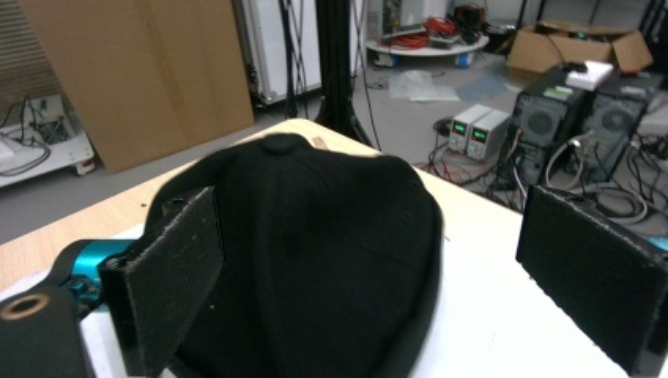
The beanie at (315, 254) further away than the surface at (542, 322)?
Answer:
No.
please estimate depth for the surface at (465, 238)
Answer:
266 mm.
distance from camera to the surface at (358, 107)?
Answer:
2092 mm.
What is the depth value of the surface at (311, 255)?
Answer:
169 mm.
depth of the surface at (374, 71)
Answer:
2568 mm.
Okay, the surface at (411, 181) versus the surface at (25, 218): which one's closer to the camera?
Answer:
The surface at (411, 181).
